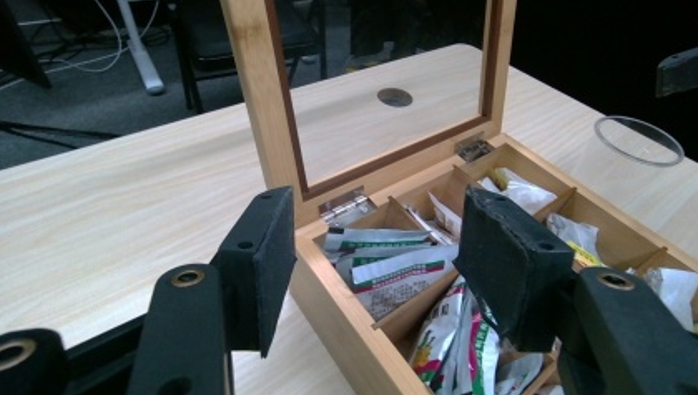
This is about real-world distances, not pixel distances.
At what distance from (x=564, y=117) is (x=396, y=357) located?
46.8 cm

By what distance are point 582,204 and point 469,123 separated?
4.36 inches

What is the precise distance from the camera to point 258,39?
18.0 cm

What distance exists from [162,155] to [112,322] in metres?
0.185

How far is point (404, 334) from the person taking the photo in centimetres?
23.3

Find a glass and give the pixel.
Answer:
[639,138]

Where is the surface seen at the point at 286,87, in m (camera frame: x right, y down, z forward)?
(-0.034, -0.061, 0.198)

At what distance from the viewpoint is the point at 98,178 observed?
0.349m

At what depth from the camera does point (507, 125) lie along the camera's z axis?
47.6cm

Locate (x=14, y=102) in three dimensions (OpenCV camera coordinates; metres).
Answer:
(-1.319, -0.377, 1.413)

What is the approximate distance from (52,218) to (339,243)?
0.268 metres

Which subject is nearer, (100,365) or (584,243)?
(100,365)

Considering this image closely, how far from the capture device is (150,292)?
274mm

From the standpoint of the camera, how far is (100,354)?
0.061m

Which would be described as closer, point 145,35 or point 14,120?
point 14,120

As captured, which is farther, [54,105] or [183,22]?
[54,105]

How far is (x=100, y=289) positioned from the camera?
0.890ft

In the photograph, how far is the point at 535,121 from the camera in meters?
0.488
